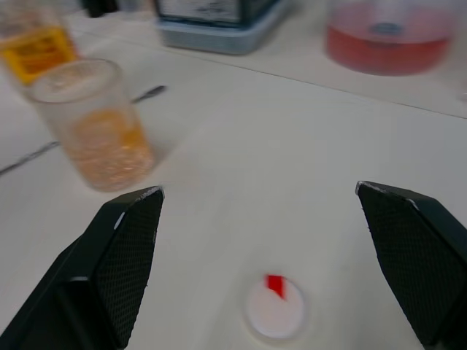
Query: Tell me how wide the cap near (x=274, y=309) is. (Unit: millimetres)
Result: 38 millimeters
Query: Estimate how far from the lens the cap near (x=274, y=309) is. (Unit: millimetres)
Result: 178 millimeters
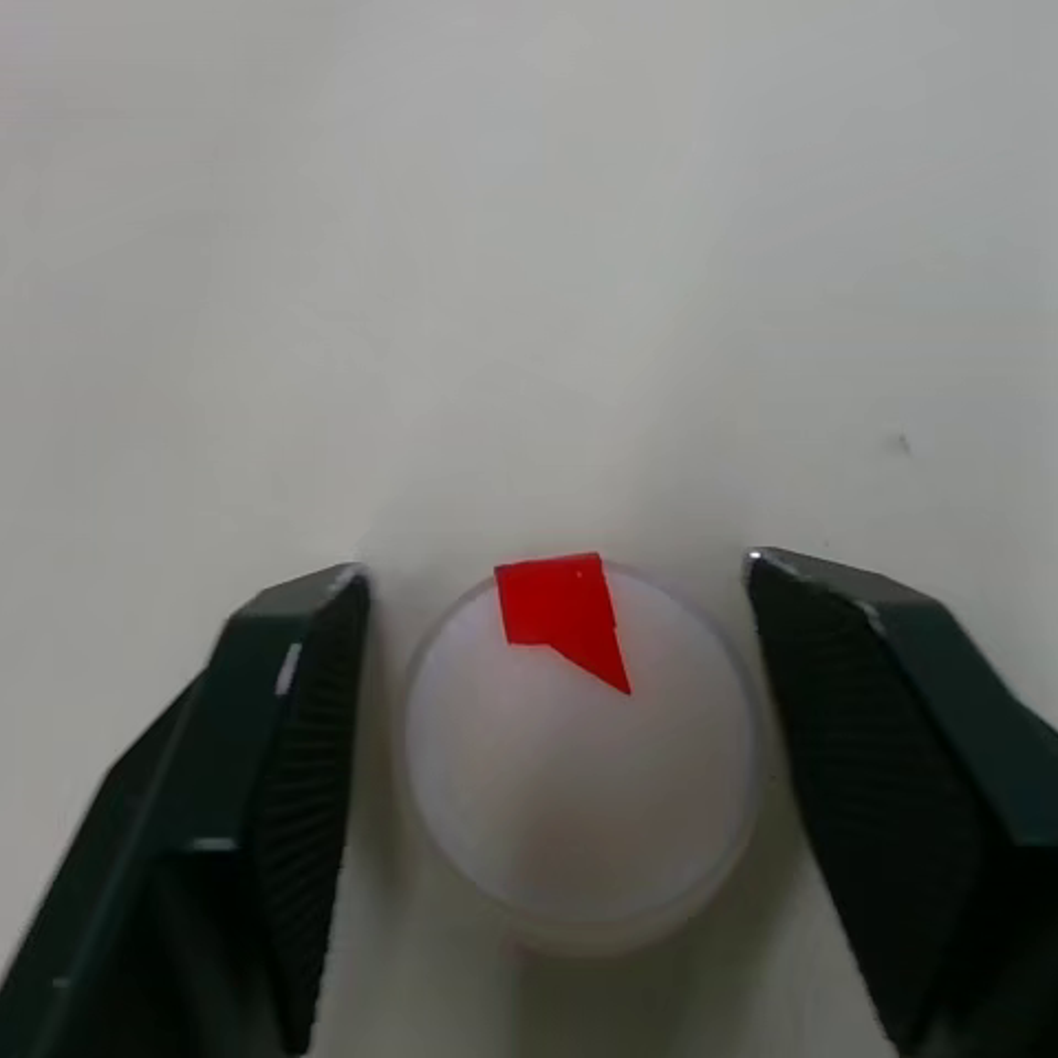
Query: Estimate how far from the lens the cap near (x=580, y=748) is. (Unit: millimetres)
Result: 88 millimeters
